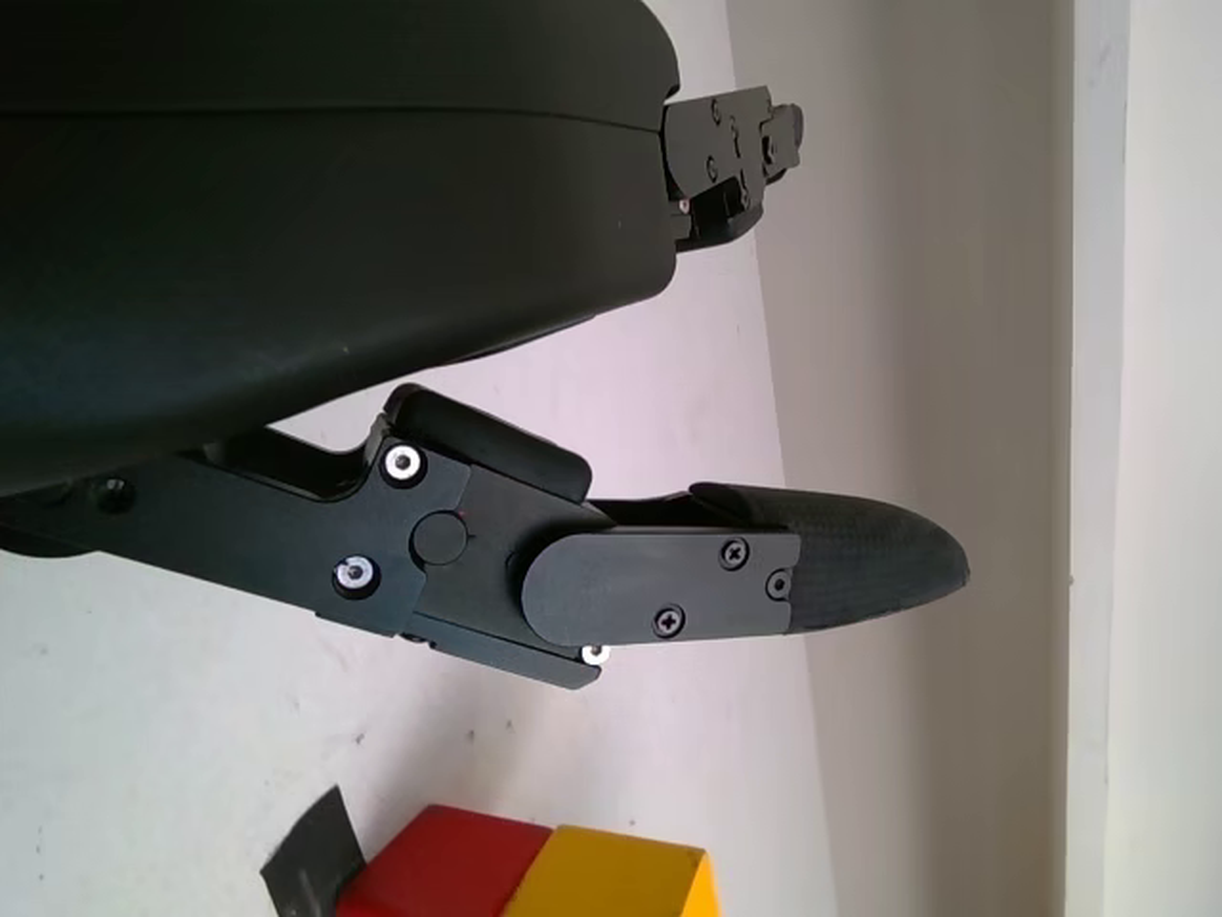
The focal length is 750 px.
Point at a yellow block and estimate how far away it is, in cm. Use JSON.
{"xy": [587, 874], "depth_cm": 20.0}
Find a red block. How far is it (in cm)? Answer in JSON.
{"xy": [455, 864], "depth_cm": 21.0}
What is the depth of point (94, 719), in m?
0.15
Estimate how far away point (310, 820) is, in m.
0.20
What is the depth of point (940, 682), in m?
0.54
